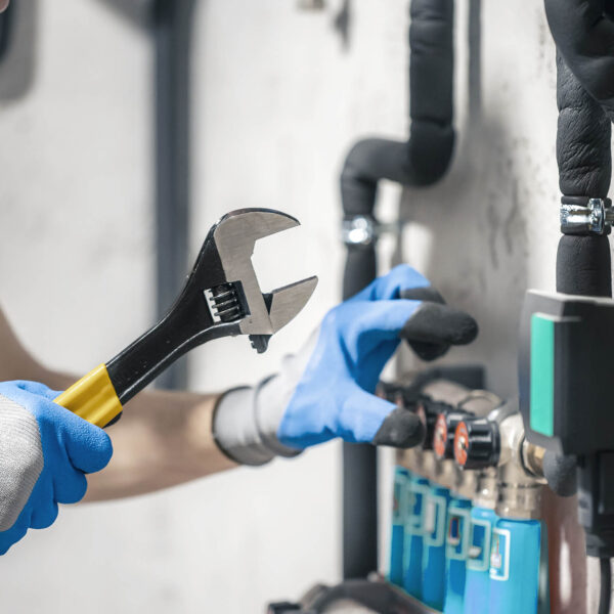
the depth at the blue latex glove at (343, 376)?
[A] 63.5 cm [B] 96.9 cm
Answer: B
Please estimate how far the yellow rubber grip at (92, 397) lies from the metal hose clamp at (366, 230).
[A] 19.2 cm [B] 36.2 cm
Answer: B
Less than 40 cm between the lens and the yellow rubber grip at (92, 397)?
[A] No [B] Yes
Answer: A
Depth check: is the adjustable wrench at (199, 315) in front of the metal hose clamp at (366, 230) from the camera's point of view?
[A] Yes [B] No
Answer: A
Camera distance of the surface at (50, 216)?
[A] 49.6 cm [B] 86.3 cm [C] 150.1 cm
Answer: C
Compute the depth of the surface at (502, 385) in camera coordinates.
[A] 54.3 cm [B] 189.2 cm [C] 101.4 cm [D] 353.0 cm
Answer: C
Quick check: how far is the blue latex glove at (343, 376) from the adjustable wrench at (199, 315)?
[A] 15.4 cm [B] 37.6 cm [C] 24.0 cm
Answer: A
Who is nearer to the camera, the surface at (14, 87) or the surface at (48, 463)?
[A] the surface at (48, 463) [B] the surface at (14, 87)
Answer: A
